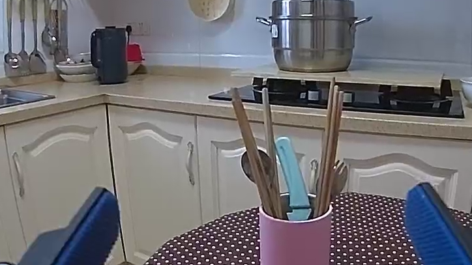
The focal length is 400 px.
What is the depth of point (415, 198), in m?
0.11
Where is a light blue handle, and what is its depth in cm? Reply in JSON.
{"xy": [295, 183], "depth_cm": 47.0}
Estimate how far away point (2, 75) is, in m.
1.51
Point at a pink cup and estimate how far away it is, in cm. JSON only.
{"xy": [295, 248], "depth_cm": 40.1}
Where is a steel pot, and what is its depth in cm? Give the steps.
Position in the image: (313, 27)
Opposite edges: (273, 51), (354, 14)
Size in pixels = sqrt((354 - 273)^2 + (51 - 14)^2) = 89 px
True size ≈ 28.9 cm
Depth = focal length * true size / size in pixels = 400 * 28.9 / 89 = 129.9 cm
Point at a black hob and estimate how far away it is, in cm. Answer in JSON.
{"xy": [287, 92], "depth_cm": 128.9}
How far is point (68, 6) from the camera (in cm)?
181.8
